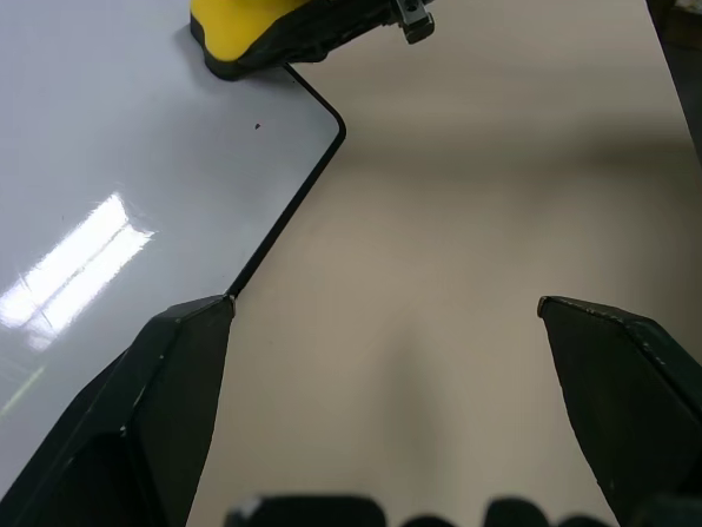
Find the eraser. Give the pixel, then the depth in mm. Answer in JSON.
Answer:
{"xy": [239, 22], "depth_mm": 199}

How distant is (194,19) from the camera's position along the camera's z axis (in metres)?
0.203

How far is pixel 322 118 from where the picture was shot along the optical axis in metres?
0.240

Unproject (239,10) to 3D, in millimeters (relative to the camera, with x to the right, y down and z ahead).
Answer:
(-48, -108, 199)

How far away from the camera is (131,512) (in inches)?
2.45

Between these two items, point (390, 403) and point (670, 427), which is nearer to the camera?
point (670, 427)

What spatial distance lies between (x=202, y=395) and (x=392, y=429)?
0.311 ft

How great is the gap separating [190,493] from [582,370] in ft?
0.238

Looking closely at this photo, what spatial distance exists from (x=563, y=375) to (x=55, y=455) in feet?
0.290

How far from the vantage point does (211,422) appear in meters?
0.087

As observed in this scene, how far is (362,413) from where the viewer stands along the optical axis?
162mm

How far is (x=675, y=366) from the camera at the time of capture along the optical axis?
66 millimetres

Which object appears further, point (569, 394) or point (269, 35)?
point (269, 35)

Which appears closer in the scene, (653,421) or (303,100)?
(653,421)

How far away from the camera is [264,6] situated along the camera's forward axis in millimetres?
199

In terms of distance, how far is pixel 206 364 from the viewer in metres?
0.083

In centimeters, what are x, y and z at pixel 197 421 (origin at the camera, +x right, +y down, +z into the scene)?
(-2.6, 2.7, 7.7)

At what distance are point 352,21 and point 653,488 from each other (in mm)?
189
